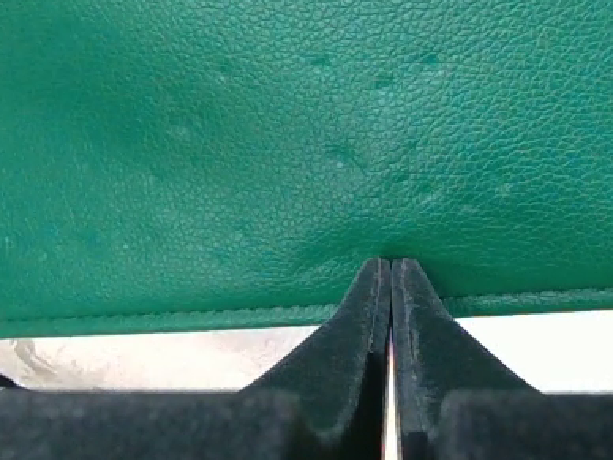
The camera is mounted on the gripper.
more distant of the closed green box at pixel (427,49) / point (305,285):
Point (305,285)
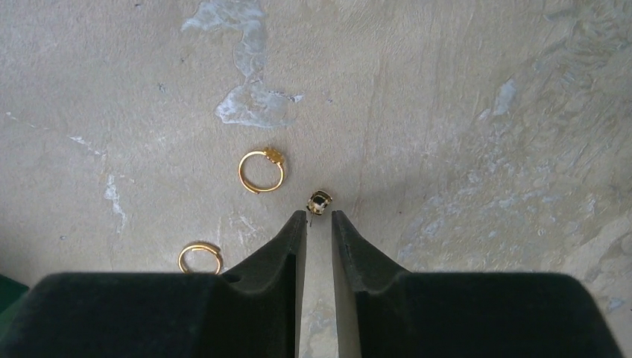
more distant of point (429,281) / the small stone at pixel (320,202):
The small stone at pixel (320,202)
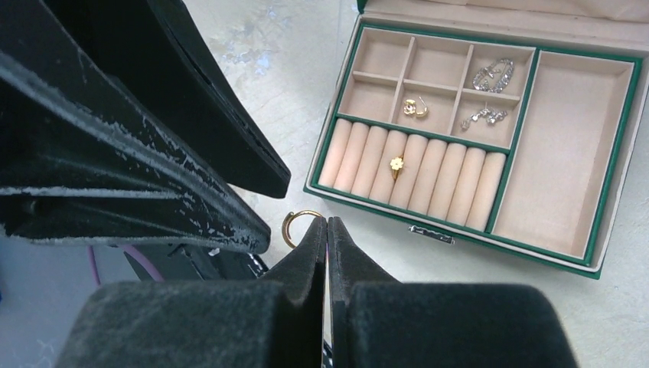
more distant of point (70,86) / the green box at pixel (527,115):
The green box at pixel (527,115)
